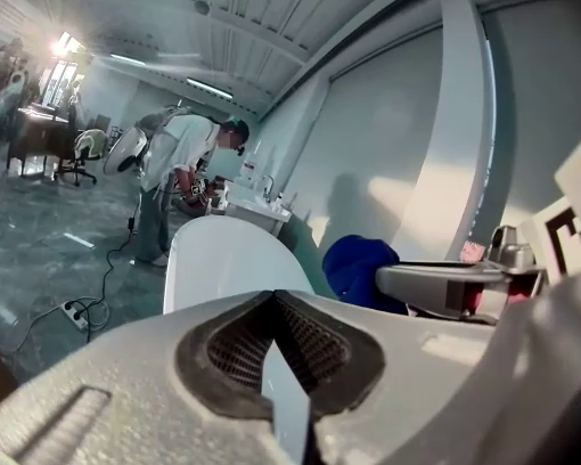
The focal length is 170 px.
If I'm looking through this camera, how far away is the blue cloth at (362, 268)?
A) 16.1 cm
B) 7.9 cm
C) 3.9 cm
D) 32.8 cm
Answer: A
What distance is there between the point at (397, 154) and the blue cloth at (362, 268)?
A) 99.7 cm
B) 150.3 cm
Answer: A
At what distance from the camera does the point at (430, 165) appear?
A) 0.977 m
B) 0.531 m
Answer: B
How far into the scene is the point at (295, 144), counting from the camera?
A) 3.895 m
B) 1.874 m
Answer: B
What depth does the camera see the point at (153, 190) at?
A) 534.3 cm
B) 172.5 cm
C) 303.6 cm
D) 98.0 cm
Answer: D
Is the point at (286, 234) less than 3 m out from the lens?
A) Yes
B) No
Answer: A
